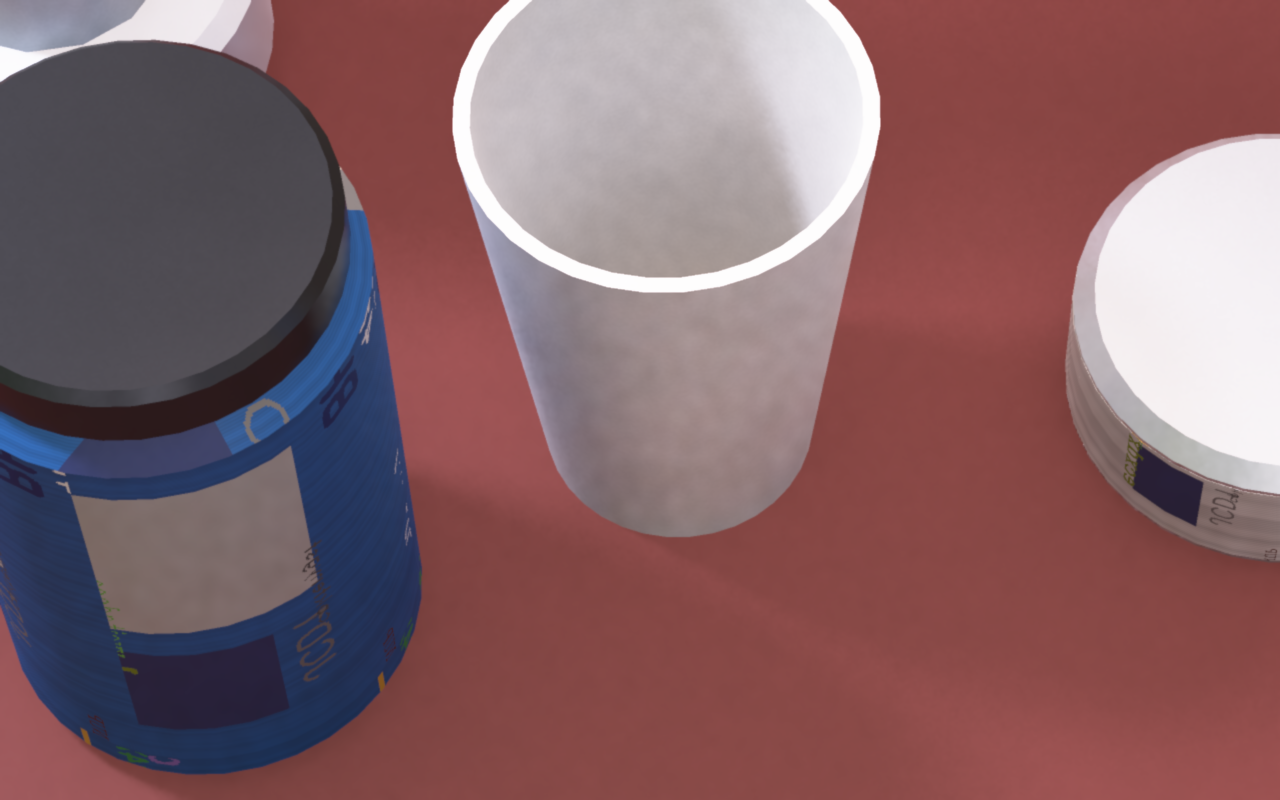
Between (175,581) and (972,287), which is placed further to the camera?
(972,287)

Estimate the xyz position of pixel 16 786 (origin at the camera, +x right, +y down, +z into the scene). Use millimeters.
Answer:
(-122, 76, 812)

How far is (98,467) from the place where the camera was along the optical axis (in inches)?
27.86

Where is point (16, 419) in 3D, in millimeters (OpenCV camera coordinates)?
(-106, 3, 710)

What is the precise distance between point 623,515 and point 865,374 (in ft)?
0.20

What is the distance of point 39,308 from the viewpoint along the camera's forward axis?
702mm

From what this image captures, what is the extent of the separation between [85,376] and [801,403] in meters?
0.17

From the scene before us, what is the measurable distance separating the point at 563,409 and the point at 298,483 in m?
0.09

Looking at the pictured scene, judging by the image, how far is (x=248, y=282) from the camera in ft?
2.31

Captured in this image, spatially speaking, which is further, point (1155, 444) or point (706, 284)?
point (1155, 444)

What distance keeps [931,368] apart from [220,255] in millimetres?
199

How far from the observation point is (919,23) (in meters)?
0.90

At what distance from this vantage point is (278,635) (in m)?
0.77

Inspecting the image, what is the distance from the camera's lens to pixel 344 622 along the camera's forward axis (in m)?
0.78

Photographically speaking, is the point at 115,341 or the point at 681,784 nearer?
the point at 115,341

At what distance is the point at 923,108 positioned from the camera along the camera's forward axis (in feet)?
2.92

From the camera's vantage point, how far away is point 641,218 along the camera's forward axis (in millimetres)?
835

